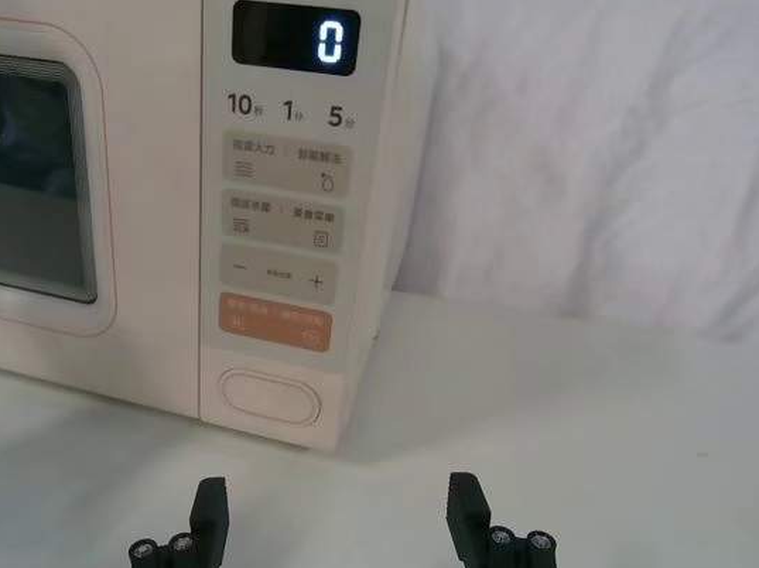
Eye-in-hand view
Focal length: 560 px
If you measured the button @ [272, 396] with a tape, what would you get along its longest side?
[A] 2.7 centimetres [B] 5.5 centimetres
B
